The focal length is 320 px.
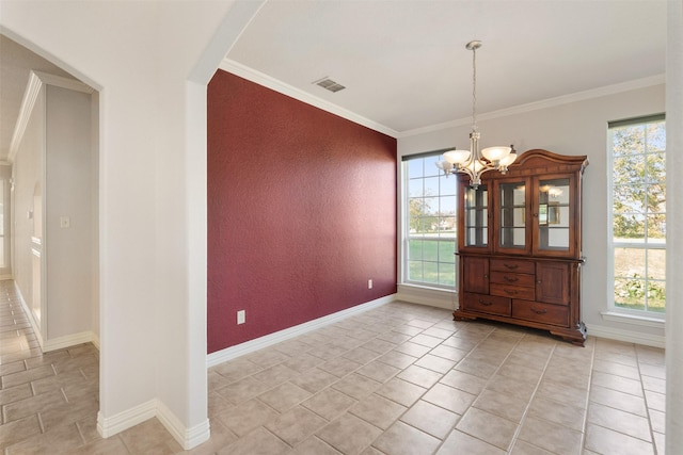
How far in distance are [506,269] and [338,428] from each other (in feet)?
9.12

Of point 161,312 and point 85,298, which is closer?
point 161,312

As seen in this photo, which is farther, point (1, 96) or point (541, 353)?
point (1, 96)

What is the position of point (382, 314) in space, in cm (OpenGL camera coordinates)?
(56, -120, -439)

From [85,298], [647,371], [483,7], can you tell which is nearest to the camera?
[483,7]

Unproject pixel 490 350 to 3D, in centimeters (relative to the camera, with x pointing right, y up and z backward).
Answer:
(148, -122, -318)

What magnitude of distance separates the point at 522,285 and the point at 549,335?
597mm

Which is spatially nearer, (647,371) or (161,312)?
(161,312)

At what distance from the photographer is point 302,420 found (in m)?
2.07

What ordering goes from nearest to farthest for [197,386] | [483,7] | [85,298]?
[197,386] < [483,7] < [85,298]

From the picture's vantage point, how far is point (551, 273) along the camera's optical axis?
11.5 feet

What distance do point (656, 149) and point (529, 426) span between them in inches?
130

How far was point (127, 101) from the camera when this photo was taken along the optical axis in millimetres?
1992

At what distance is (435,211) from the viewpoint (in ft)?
16.0

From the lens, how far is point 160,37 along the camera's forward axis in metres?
2.10

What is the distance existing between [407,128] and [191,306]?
413 cm

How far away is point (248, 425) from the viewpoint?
2014 mm

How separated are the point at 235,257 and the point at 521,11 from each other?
9.91 ft

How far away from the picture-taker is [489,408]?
2195 millimetres

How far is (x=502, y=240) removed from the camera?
3867 millimetres

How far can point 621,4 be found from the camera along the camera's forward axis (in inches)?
86.0

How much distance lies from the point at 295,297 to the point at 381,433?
75.0 inches

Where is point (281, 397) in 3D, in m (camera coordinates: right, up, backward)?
(-0.44, -1.24, -2.33)
